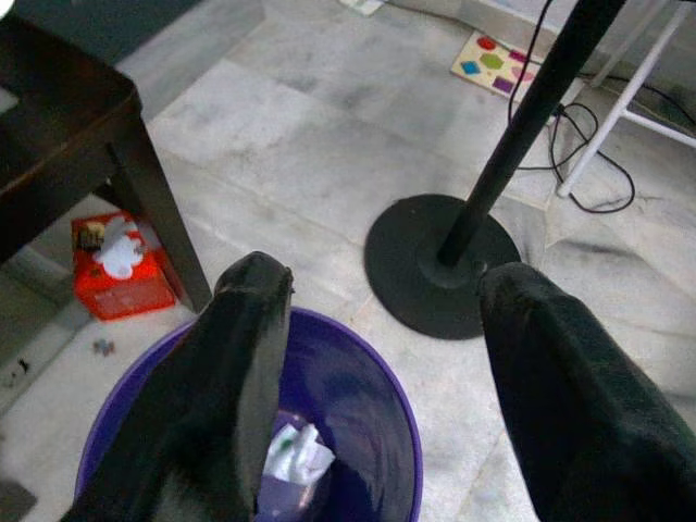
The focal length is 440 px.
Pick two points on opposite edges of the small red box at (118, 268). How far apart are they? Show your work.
Physical size ≈ 15.4 cm
Endpoints: (107, 215), (129, 314)
Size in the image = √((129 − 107)² + (314 − 215)²) = 101 px
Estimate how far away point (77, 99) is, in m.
0.33
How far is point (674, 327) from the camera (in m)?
0.80
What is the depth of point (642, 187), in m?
0.94
